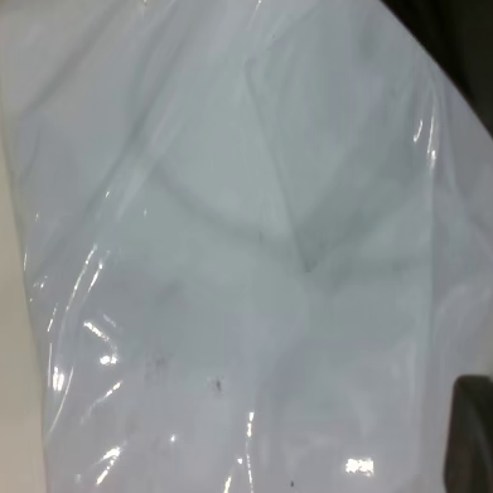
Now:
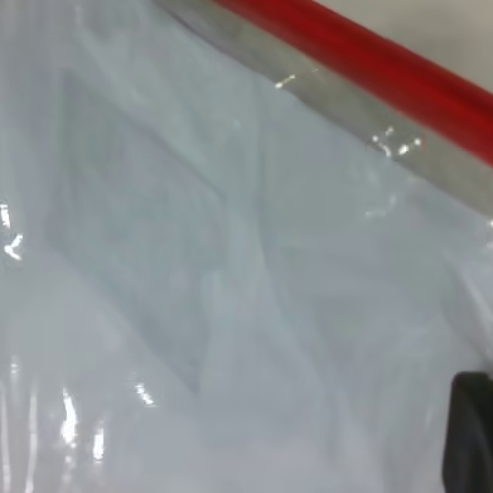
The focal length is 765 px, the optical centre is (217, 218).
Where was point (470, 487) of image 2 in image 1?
on the gripper
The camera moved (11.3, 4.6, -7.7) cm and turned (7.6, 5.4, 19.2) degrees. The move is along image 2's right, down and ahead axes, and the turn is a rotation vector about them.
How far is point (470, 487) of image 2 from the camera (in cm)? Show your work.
In image 1: it moves with the camera, so can't triangulate
Depth ≈ 10.8 cm
